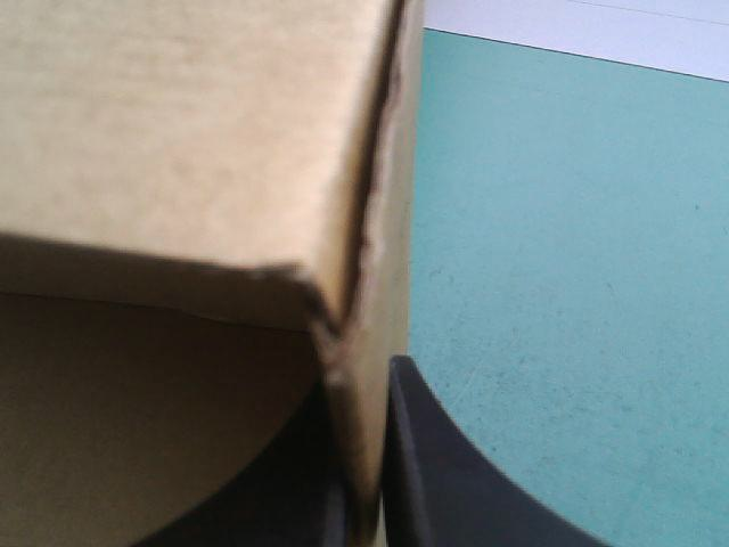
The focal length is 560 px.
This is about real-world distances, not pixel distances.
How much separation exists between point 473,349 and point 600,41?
31.1 centimetres

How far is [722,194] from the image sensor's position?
35.6cm

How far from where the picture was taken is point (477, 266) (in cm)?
32.1

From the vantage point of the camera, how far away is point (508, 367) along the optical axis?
282 millimetres

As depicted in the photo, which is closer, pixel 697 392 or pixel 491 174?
pixel 697 392

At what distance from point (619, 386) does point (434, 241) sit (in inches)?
4.82

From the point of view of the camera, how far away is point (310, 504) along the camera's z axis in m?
0.068

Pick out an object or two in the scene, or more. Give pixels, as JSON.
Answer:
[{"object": "board", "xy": [181, 136]}]

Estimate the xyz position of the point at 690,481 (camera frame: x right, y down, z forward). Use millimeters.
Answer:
(144, 103, 250)

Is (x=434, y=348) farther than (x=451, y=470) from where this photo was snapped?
Yes

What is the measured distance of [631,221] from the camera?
34.2 cm

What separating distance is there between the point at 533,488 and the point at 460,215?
6.22 inches

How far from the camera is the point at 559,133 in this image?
0.390 metres

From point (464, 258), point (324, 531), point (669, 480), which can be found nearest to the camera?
point (324, 531)

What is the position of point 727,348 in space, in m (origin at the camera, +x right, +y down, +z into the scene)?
(0.186, 0.052, 0.290)

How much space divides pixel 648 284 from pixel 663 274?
0.041 ft

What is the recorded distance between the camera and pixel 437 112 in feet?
1.325

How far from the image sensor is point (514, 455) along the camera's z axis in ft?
0.840
